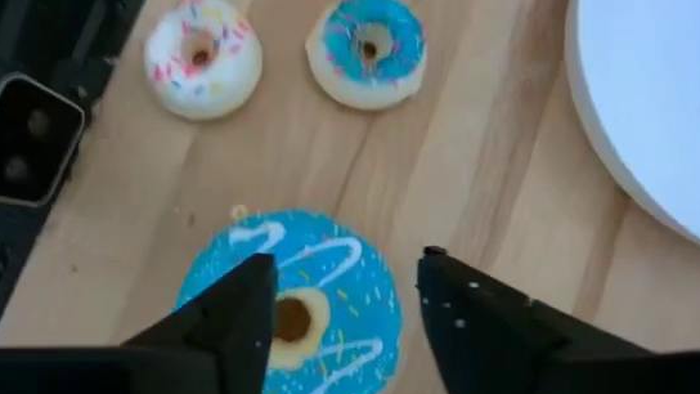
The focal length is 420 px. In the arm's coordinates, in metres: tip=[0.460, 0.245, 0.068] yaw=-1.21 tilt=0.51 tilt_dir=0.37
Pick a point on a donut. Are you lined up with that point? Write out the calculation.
Donut: pixel (366, 52)
Where the gripper would land: (336, 260)
Offset right in the image ~ 0.012 m
Offset up in the image ~ 0.080 m
Image right, in the arm's axes = (cos(yaw), sin(yaw)) = (cos(-1.21), sin(-1.21)) = (0.353, -0.936)
Image up, in the arm's axes = (-sin(yaw), cos(yaw)) = (0.936, 0.353)
Move = offset right * image right + offset up * image up = 0.012 * (0.353, -0.936) + 0.080 * (0.936, 0.353) = (0.079, 0.017) m
Goal = tip + move = (0.460, 0.245) + (0.079, 0.017) = (0.539, 0.262) m
Distance to move = sqrt(0.079**2 + 0.017**2) = 0.081 m
Lined up (within 0.02 m)? 0.081 >= 0.02, so no
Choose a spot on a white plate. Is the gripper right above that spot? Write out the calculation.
White plate: pixel (641, 32)
Where the gripper would land: (336, 260)
Offset right in the image ~ 0.128 m
Offset up in the image ~ 0.093 m
Image right, in the arm's axes = (cos(yaw), sin(yaw)) = (cos(-1.21), sin(-1.21)) = (0.353, -0.936)
Image up, in the arm's axes = (-sin(yaw), cos(yaw)) = (0.936, 0.353)
Move = offset right * image right + offset up * image up = 0.128 * (0.353, -0.936) + 0.093 * (0.936, 0.353) = (0.132, -0.087) m
Goal = tip + move = (0.460, 0.245) + (0.132, -0.087) = (0.592, 0.158) m
Distance to move = sqrt(0.132**2 + (-0.087)**2) = 0.158 m
Lined up (within 0.02 m)? 0.158 >= 0.02, so no
